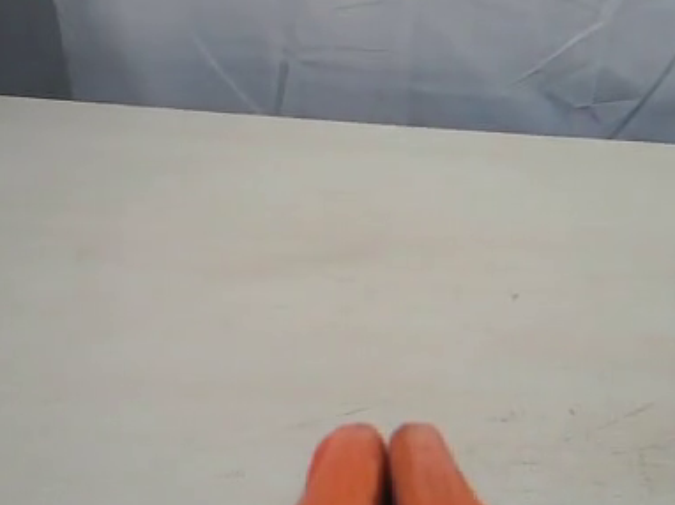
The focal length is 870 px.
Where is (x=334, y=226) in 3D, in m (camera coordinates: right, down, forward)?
(-0.002, -0.016, 0.557)

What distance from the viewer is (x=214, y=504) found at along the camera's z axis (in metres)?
0.357

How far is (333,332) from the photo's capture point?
18.08 inches

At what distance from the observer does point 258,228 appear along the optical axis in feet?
1.807

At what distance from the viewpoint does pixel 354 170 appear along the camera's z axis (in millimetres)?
629

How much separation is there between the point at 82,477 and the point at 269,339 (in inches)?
4.70

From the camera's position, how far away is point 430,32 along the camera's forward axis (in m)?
0.735

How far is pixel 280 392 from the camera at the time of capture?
41.6 centimetres

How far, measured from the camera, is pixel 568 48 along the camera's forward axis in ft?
2.392

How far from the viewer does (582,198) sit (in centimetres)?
60.6

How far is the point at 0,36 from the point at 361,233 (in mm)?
426

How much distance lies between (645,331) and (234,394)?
0.226 m

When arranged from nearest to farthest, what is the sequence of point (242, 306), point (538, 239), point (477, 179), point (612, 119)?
point (242, 306) < point (538, 239) < point (477, 179) < point (612, 119)

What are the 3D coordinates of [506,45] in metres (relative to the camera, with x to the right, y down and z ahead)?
(0.143, -0.175, 0.733)

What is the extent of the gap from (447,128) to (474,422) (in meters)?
0.419

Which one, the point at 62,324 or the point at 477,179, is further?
the point at 477,179

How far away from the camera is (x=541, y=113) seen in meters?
0.759

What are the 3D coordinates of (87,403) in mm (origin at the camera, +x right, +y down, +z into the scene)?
(-114, 69, 406)

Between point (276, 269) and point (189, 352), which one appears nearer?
point (189, 352)

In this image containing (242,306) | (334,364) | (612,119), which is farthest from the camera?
(612,119)

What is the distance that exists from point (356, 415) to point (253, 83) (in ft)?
1.458

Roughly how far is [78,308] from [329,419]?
157mm
